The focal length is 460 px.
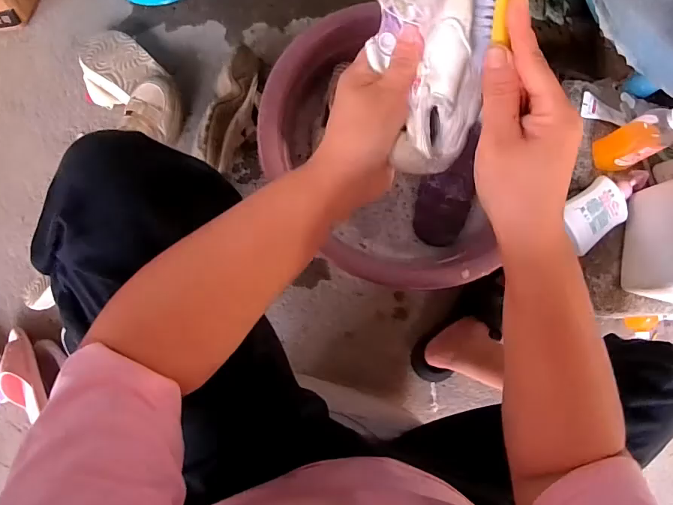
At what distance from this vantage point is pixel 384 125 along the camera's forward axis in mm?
261

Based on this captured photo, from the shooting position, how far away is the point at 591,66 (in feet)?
2.856

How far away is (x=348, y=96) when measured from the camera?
27.2 centimetres

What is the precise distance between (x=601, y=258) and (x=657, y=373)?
0.250m

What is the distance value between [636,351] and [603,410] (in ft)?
0.831

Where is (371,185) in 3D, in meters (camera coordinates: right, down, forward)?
(0.021, -0.041, 0.276)

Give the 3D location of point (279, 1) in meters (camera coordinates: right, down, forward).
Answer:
(-0.128, -0.500, 0.830)

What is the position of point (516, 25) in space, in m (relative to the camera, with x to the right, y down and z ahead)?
(0.094, -0.120, 0.210)

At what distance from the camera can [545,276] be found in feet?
0.782

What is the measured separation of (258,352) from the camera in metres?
0.414

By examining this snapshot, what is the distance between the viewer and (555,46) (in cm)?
79.2

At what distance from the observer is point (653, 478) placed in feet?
2.564

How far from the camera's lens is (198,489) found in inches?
13.27

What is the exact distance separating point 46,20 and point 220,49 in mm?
454

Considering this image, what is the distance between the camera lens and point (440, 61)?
8.97 inches

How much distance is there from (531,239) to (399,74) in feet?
0.420
